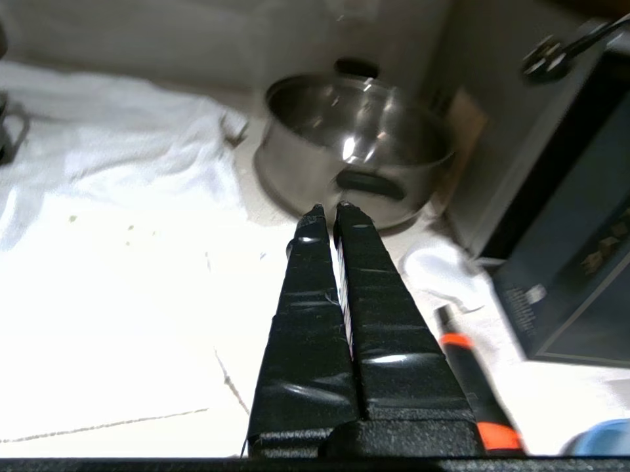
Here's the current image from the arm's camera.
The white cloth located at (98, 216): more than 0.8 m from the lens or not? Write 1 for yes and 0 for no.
0
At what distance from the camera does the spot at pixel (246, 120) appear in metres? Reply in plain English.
The distance between the lens and the spot at pixel (246, 120) is 0.652 m.
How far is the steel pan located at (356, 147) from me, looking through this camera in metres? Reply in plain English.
The camera is separated from the steel pan located at (356, 147) by 0.642 m.
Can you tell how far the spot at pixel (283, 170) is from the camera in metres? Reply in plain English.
The range from the camera to the spot at pixel (283, 170) is 0.508 m.
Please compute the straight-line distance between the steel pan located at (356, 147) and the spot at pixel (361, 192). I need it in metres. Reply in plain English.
A string stretched from the steel pan located at (356, 147) to the spot at pixel (361, 192) would measure 0.233 m.
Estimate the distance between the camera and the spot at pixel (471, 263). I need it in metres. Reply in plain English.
The picture puts the spot at pixel (471, 263) at a depth of 0.542 m.
